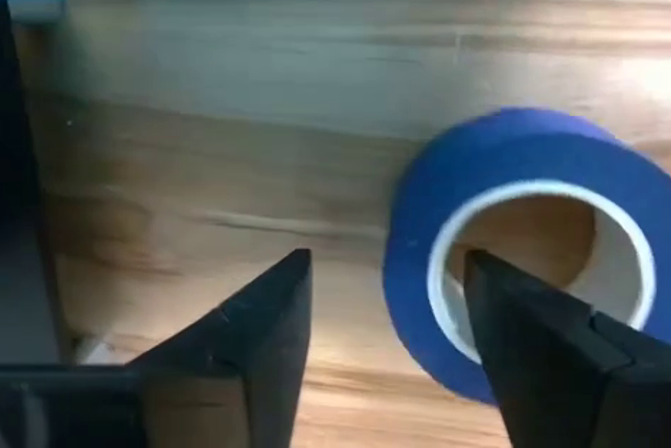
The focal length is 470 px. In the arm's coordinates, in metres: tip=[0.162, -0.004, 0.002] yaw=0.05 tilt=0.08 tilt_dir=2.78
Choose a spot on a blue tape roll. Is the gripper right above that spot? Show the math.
Blue tape roll: pixel (527, 152)
Spot straight below the gripper: (386, 275)
Offset right in the image ~ 0.025 m
Offset up in the image ~ 0.033 m
Image right, in the arm's axes = (cos(yaw), sin(yaw)) = (cos(0.05), sin(0.05)) = (0.999, 0.050)
Image up, in the arm's axes = (-sin(yaw), cos(yaw)) = (-0.050, 0.999)
Move = offset right * image right + offset up * image up = 0.025 * (0.999, 0.050) + 0.033 * (-0.050, 0.999) = (0.023, 0.034) m
New position = tip + move = (0.162, -0.004) + (0.023, 0.034) = (0.185, 0.030) m
Distance to move = sqrt(0.023**2 + 0.034**2) = 0.041 m
Lined up (within 0.02 m)? 0.041 >= 0.02, so no
